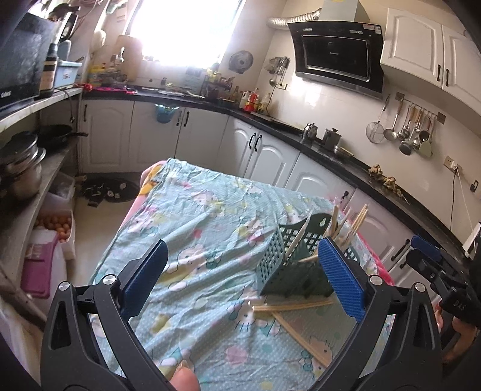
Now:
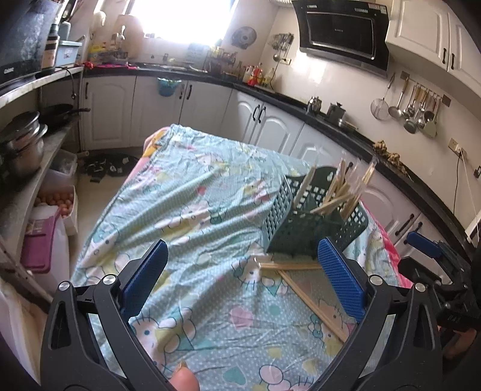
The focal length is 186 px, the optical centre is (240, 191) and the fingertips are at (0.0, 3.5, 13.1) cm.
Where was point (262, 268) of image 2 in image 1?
[255, 311]
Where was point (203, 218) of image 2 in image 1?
[199, 263]
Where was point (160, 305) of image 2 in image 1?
[161, 346]
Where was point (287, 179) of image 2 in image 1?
[280, 228]
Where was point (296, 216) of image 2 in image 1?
[288, 265]
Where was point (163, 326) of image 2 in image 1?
[165, 364]
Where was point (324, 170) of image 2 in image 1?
[317, 217]
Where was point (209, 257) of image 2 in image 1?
[205, 302]
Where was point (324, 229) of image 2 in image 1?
[316, 273]
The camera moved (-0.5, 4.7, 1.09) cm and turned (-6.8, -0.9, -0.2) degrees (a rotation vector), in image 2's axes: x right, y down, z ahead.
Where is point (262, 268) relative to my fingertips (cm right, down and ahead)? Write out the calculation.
Same point in image 1: (255, 311)
Lens distortion: too large to triangulate
Depth by eye ≈ 28.1 cm
Right of the camera ≈ 3.5 cm
Down from the camera ≈ 12.5 cm
Offset = (right, down, depth) − fingertips = (3.5, 12.5, 28.1) − (0.0, 3.5, 13.1) = (3.5, 9.0, 15.0) cm
Between the fingers? no
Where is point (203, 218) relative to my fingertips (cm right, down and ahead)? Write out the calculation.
Same point in image 1: (199, 263)
Lens distortion: too large to triangulate
Depth by eye ≈ 33.3 cm
Right of the camera ≈ -6.7 cm
Down from the camera ≈ 5.0 cm
Offset = (right, down, depth) − fingertips = (-6.7, 5.0, 33.3) − (0.0, 3.5, 13.1) = (-6.7, 1.5, 20.2) cm
Between the fingers? no
